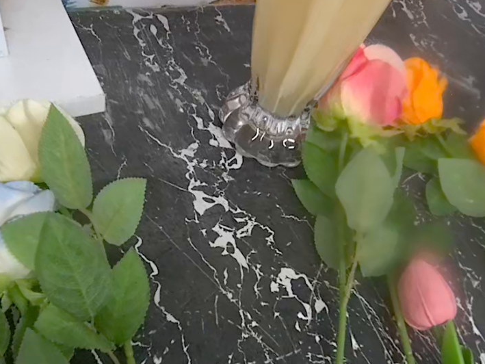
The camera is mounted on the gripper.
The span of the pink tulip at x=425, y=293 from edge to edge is 3.4 centimetres.
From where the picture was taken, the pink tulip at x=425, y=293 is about 30.9 centimetres away.
